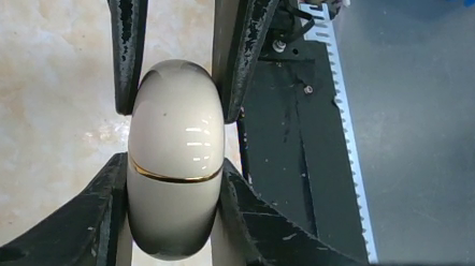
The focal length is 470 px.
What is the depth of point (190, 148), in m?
0.10
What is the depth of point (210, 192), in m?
0.10
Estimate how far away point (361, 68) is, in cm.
50.9
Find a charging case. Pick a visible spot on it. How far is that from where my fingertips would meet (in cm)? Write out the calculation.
Where the fingertips would meet: at (170, 169), depth ≈ 14.9 cm
Charging case: at (173, 163), depth ≈ 10.0 cm
Forward = object depth - fingertip depth = 10.0 - 14.9 = -4.9 cm
Right of the fingertips ≈ 0.1 cm
Down from the fingertips ≈ -0.8 cm
Straight-line distance = √(forward² + right² + down²) = √((-4.9)² + 0.1² + (-0.8)²) = 5.0 cm
